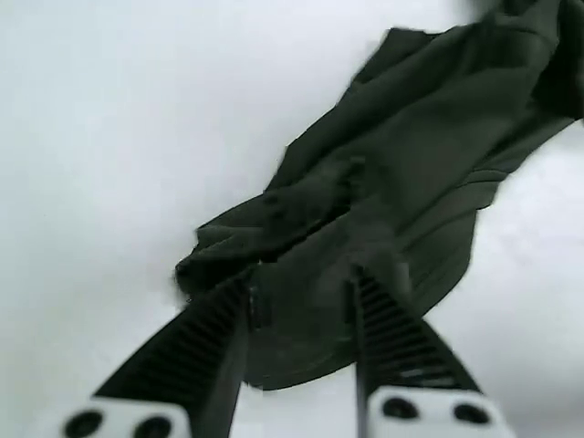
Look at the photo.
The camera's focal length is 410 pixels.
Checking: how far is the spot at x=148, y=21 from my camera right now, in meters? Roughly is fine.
It's roughly 0.29 m from the lens.

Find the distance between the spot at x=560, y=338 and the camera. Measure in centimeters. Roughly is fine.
Roughly 26 cm.

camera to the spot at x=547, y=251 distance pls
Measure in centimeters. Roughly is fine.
It's about 26 cm away.

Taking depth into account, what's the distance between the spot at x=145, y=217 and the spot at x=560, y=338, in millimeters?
approx 285 mm

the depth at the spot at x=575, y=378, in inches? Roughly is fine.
The depth is 10 in.

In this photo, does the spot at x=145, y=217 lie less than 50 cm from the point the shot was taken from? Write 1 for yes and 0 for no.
1

